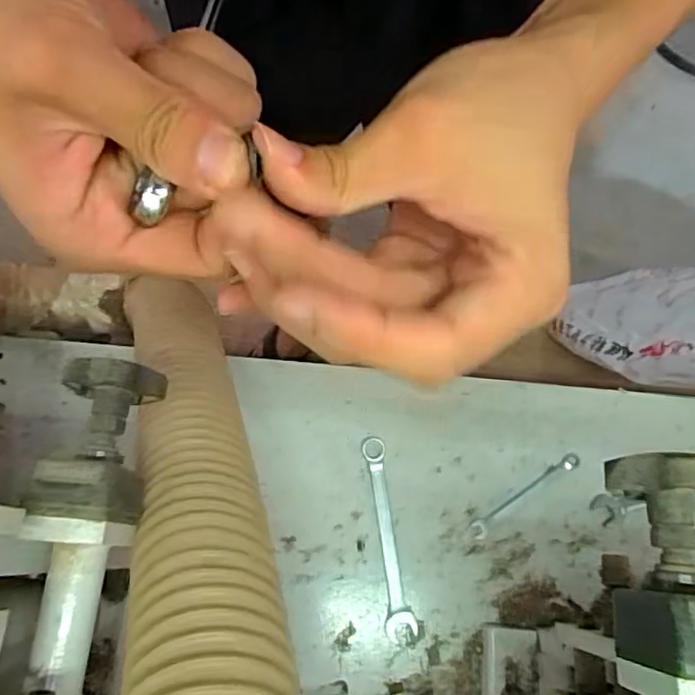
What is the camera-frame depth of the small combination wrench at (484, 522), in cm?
65.5
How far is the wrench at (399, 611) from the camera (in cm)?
63.5
